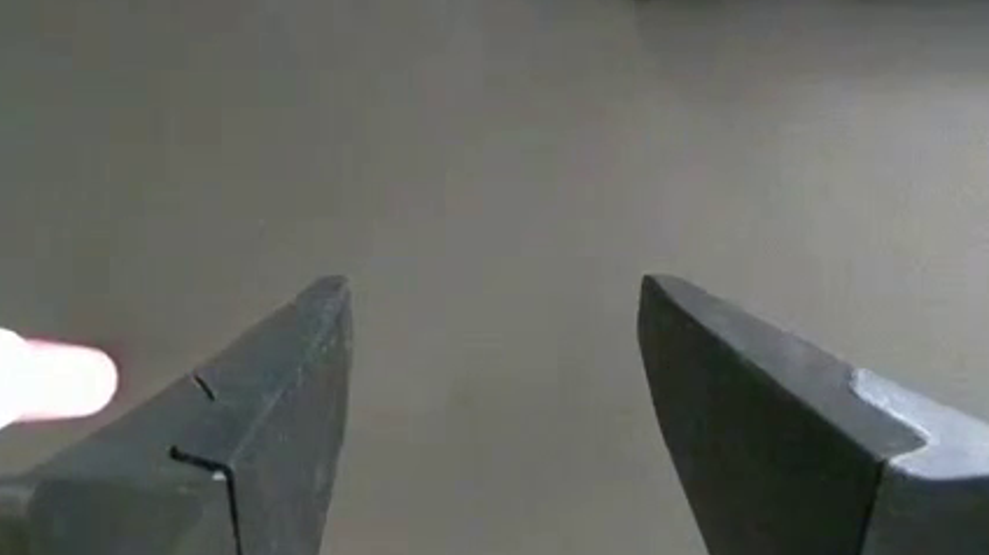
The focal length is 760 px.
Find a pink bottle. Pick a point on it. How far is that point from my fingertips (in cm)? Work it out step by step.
Where the fingertips would meet: at (515, 315), depth ≈ 10.9 cm
Pink bottle: at (15, 383), depth ≈ 19.3 cm
Ahead = object depth - fingertip depth = 19.3 - 10.9 = 8.4 cm
Right of the fingertips ≈ -12.0 cm
Down from the fingertips ≈ 3.2 cm
Distance = √(ahead² + right² + down²) = √(8.4² + (-12.0)² + 3.2²) = 15.0 cm
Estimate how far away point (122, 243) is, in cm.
26.4
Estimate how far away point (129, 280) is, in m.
0.261
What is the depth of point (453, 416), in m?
0.245
